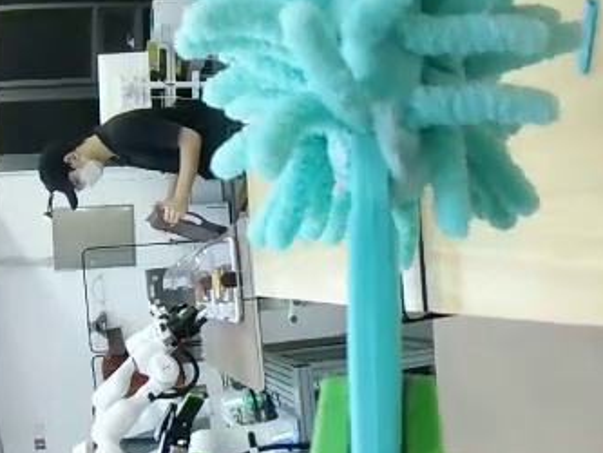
From the viewpoint of this photo, the surface at x=440, y=310 is 34 centimetres away.
The surface at x=366, y=339 appears at a camera distance of 11 centimetres.
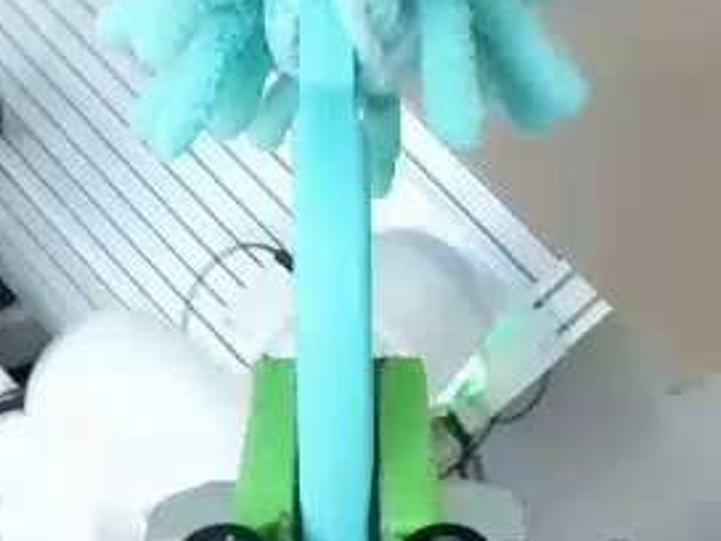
From the viewpoint of this photo, the surface at x=534, y=361 is 80 centimetres away.
The surface at x=589, y=351 appears at a camera distance of 154 centimetres.
